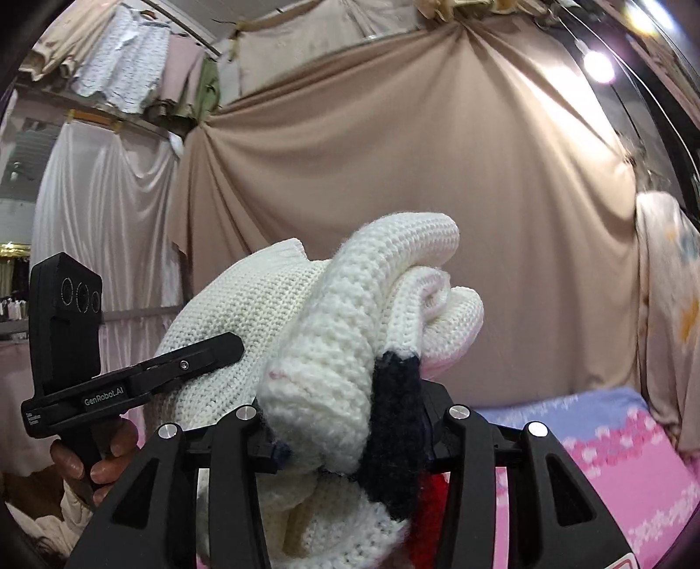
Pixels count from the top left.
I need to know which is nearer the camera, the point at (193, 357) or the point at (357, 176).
the point at (193, 357)

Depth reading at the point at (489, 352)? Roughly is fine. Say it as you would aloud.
sixty-two centimetres

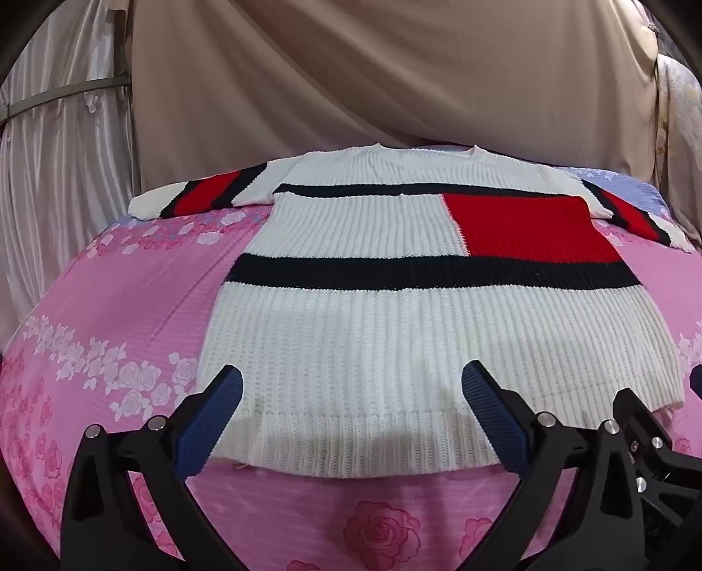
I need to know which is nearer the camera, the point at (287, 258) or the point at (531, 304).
the point at (531, 304)

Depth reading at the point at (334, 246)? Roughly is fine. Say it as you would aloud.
twenty-five centimetres

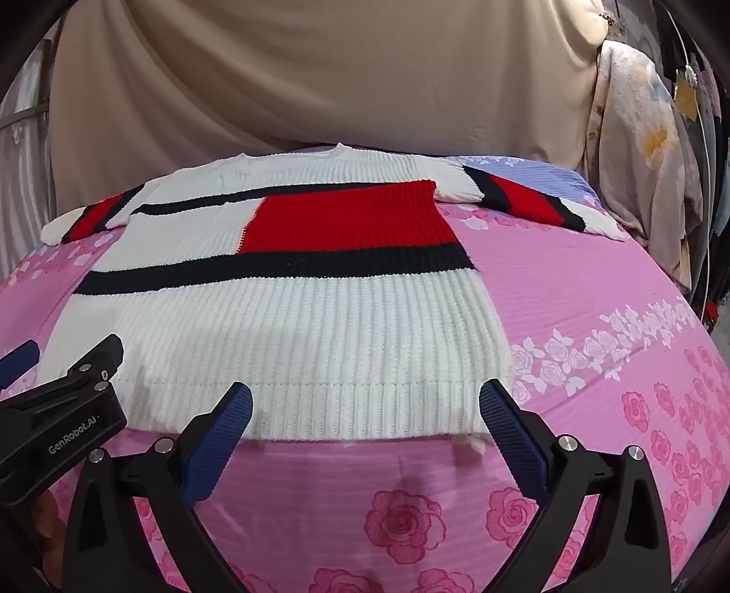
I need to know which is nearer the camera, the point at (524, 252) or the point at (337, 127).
the point at (524, 252)

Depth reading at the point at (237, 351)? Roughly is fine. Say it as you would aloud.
eighteen centimetres

